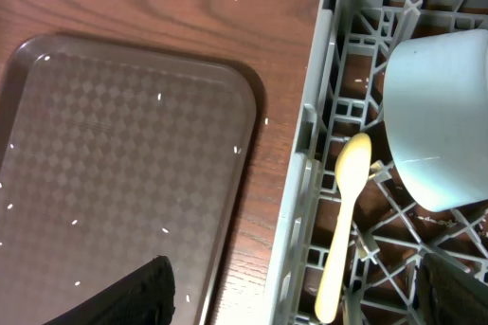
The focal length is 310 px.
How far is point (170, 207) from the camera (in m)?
0.308
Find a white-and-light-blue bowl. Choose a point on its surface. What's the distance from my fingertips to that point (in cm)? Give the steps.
Where the fingertips would meet: pixel (289, 281), depth ≈ 9.5 cm
White-and-light-blue bowl: pixel (454, 113), depth ≈ 16.1 cm
Forward = object depth - fingertip depth = 16.1 - 9.5 = 6.6 cm
Right of the fingertips ≈ 8.7 cm
Down from the fingertips ≈ -6.4 cm
Distance = sqrt(forward^2 + right^2 + down^2) = sqrt(6.6^2 + 8.7^2 + (-6.4)^2) = 12.7 cm
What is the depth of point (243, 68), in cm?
30.9
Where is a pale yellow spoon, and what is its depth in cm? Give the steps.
Location: (339, 227)
Edge pixels: (330, 322), (357, 134)
Apparent span = sqrt((357 - 330)^2 + (322 - 134)^2) = 190 px
Physical span ≈ 15.4 cm
Distance from the camera = focal length * physical span / apparent span = 310 * 15.4 / 190 = 25.1 cm
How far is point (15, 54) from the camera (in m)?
0.343
